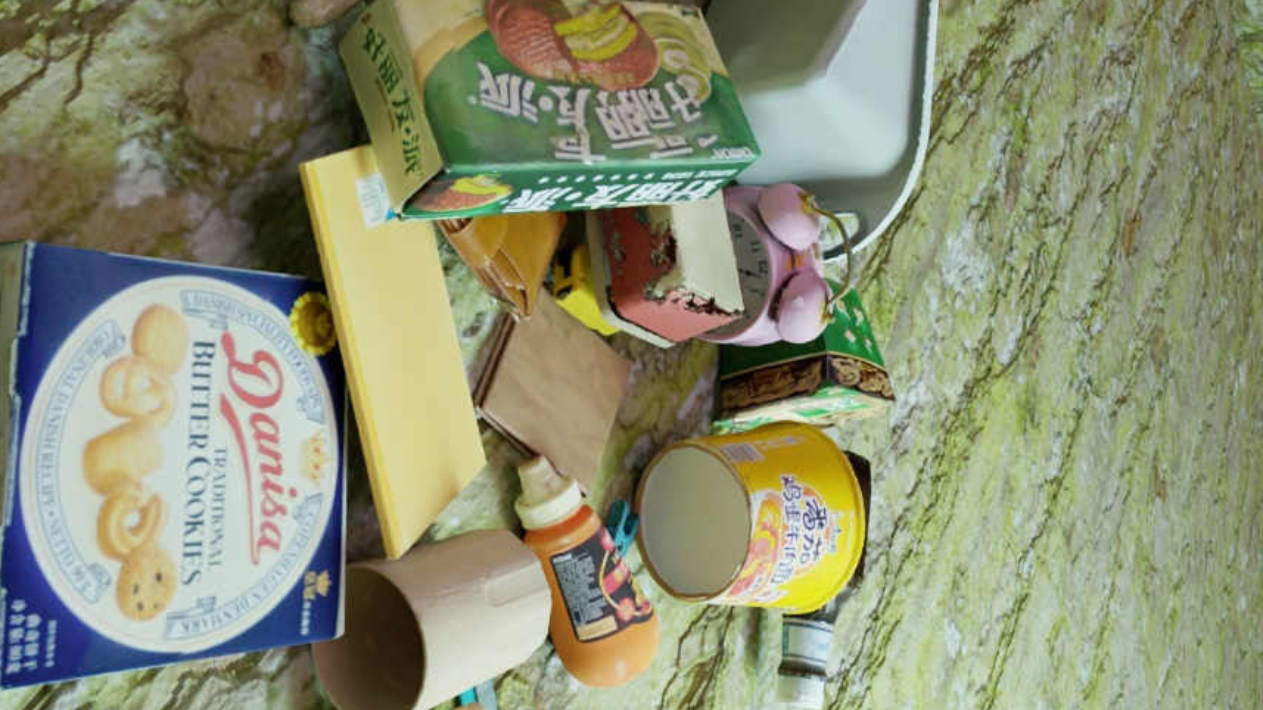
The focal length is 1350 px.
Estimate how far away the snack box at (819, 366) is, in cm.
105.9
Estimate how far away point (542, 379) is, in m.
0.86
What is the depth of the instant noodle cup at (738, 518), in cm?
94.3
